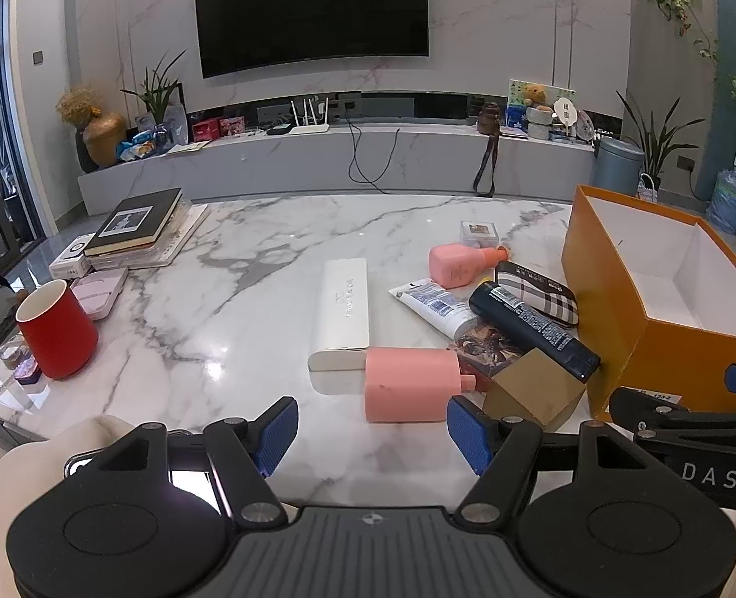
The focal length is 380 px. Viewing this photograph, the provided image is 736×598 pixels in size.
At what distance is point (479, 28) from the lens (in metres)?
1.456

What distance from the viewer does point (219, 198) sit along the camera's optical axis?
192.0 cm

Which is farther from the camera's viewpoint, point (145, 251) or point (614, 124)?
point (614, 124)

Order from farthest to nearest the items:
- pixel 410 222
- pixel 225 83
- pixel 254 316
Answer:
pixel 225 83
pixel 410 222
pixel 254 316

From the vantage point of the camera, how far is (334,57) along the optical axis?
5.183 ft

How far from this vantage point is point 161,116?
175.8cm

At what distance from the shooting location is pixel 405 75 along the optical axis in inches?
65.68

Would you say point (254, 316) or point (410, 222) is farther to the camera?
point (410, 222)

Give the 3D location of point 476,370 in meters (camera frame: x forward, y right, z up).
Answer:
(0.301, 0.091, -0.060)

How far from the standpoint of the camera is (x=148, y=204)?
0.598 metres

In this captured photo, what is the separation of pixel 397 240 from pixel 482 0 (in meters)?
1.704

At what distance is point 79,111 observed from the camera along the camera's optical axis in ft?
5.224

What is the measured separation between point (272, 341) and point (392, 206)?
1.199ft

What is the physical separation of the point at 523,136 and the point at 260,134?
4.417ft

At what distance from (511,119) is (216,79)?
1624 millimetres

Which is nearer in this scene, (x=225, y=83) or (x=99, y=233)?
(x=99, y=233)

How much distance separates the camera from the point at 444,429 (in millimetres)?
282

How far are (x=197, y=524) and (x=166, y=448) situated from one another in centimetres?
3.1

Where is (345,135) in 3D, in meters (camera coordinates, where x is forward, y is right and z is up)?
(1.667, -0.110, 0.781)

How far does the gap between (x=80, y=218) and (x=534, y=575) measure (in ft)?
9.657

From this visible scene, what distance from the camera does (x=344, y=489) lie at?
0.244 meters

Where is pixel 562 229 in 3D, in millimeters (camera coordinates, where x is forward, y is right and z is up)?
(563, 326, 119)

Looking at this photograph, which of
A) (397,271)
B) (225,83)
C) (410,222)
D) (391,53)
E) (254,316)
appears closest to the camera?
(254,316)
